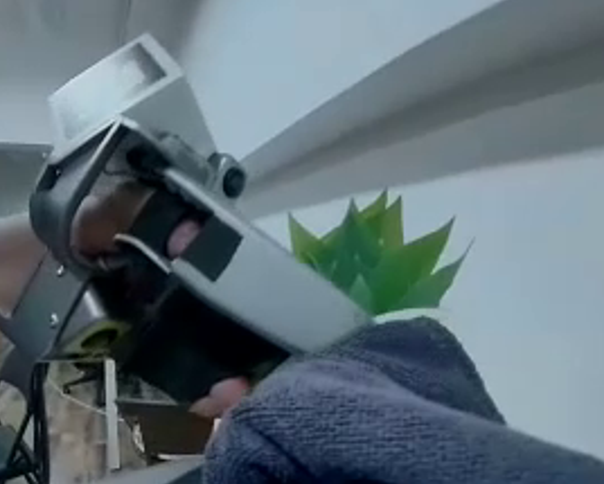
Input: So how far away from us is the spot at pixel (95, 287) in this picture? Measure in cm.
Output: 12.8
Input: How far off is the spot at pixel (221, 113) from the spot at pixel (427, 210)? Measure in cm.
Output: 93.6
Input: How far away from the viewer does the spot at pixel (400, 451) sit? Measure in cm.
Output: 7.3
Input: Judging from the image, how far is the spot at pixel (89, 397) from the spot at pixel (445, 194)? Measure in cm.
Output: 292.5
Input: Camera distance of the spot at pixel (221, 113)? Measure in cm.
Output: 127.9
